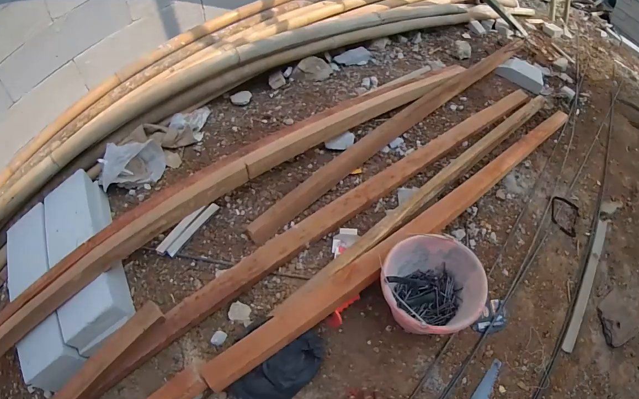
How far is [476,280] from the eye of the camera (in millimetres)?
712

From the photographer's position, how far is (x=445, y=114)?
1279 millimetres

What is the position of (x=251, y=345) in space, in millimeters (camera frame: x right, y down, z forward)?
(-147, 300, 657)

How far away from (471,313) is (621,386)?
2.202ft

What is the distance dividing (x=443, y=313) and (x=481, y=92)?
3.575 feet

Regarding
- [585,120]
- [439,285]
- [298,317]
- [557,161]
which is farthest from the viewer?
[585,120]

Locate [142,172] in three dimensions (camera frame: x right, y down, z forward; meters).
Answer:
(-0.646, -0.122, 1.128)

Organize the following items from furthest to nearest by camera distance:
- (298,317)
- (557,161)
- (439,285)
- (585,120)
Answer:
(585,120) > (557,161) > (439,285) > (298,317)

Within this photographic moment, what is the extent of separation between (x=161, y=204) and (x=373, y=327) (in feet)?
2.026

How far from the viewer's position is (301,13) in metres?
1.414

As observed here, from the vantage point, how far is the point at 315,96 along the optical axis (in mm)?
1358

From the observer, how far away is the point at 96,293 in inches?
27.85

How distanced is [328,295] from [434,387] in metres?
0.344

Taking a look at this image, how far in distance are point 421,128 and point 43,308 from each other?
1379 millimetres

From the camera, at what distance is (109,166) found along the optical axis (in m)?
0.989

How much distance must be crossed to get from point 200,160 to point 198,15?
2.301 feet

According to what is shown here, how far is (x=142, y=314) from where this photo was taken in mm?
735

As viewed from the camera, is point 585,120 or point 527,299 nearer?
point 527,299

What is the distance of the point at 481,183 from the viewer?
1.016 m

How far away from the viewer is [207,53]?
4.081 feet

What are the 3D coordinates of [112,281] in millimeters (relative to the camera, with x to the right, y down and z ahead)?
(-556, 191, 763)

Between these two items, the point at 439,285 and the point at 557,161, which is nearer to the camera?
the point at 439,285

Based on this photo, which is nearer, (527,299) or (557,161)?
(527,299)
